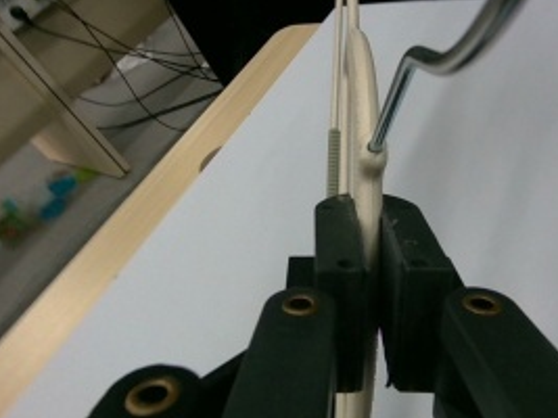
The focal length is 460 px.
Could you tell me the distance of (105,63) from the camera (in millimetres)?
1600

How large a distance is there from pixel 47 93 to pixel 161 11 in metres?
0.51

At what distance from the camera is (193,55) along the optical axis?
197.0 cm

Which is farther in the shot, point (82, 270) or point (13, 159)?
point (13, 159)

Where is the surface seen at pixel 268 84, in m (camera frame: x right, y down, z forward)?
(-0.011, -0.145, 0.530)

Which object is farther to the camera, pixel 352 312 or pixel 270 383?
pixel 352 312

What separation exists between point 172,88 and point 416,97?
5.991ft

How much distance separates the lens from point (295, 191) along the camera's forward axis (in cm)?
36.2

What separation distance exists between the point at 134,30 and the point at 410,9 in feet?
4.59

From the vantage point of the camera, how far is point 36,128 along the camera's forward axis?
4.945ft

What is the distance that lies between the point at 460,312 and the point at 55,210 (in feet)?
6.37

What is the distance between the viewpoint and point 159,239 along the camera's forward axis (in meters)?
0.39

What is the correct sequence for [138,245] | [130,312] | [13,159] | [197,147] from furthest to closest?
[13,159] → [197,147] → [138,245] → [130,312]

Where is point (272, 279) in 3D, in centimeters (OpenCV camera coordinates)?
(-0.3, 4.8, 31.4)

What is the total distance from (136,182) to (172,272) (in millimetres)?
1403

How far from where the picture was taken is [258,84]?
1.764 feet

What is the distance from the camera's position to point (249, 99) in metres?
0.52

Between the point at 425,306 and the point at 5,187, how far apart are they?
229.8cm

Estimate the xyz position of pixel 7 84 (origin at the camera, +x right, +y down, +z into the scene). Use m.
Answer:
(-0.797, -0.369, 1.414)

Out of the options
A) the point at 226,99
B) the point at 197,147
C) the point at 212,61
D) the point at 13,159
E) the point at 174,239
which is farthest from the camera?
the point at 13,159

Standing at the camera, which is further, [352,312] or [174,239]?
[174,239]

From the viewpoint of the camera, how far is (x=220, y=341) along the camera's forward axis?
299mm

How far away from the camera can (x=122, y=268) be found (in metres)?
0.42
